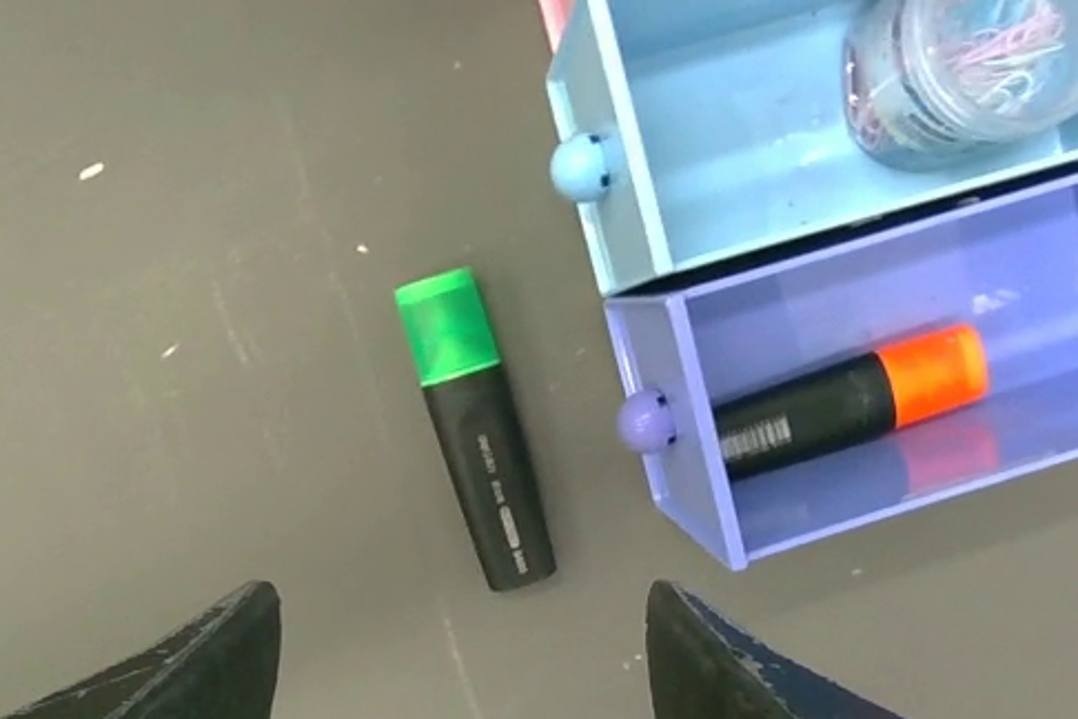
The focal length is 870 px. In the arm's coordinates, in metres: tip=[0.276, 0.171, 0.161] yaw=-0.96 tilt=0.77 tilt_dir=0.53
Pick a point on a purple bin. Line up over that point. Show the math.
Purple bin: pixel (1072, 269)
Where the gripper would land: (431, 501)
Gap right in the image ≈ 0.220 m
Gap up in the image ≈ 0.081 m
Image right, in the arm's axes = (cos(yaw), sin(yaw)) = (cos(-0.96), sin(-0.96)) = (0.574, -0.819)
Image up, in the arm's axes = (-sin(yaw), cos(yaw)) = (0.819, 0.574)
Move = gap right × image right + gap up × image up = 0.220 × (0.574, -0.819) + 0.081 × (0.819, 0.574) = (0.193, -0.134) m
Target = tip + move = (0.276, 0.171) + (0.193, -0.134) = (0.469, 0.037) m
Length of the move = √(0.193² + (-0.134)²) = 0.235 m
Lined up before moving (within 0.02 m)? 0.235 ≥ 0.02, so no
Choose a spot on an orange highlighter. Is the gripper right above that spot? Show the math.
Orange highlighter: pixel (830, 409)
Where the gripper would land: (431, 501)
Gap right in the image ≈ 0.129 m
Gap up in the image ≈ 0.033 m
Image right, in the arm's axes = (cos(yaw), sin(yaw)) = (cos(-0.96), sin(-0.96)) = (0.574, -0.819)
Image up, in the arm's axes = (-sin(yaw), cos(yaw)) = (0.819, 0.574)
Move = gap right × image right + gap up × image up = 0.129 × (0.574, -0.819) + 0.033 × (0.819, 0.574) = (0.101, -0.087) m
Target = tip + move = (0.276, 0.171) + (0.101, -0.087) = (0.377, 0.084) m
Length of the move = √(0.101² + (-0.087)²) = 0.133 m
Lined up (within 0.02 m)? 0.133 ≥ 0.02, so no
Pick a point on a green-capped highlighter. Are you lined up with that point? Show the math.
Green-capped highlighter: pixel (442, 309)
Where the gripper would land: (431, 501)
Gap right in the image ≈ 0.003 m
Gap up in the image ≈ 0.064 m
Image right, in the arm's axes = (cos(yaw), sin(yaw)) = (cos(-0.96), sin(-0.96)) = (0.574, -0.819)
Image up, in the arm's axes = (-sin(yaw), cos(yaw)) = (0.819, 0.574)
Move = gap right × image right + gap up × image up = 0.003 × (0.574, -0.819) + 0.064 × (0.819, 0.574) = (0.054, 0.034) m
Target = tip + move = (0.276, 0.171) + (0.054, 0.034) = (0.330, 0.205) m
Length of the move = √(0.054² + 0.034²) = 0.064 m
Lined up (within 0.02 m)? 0.064 ≥ 0.02, so no
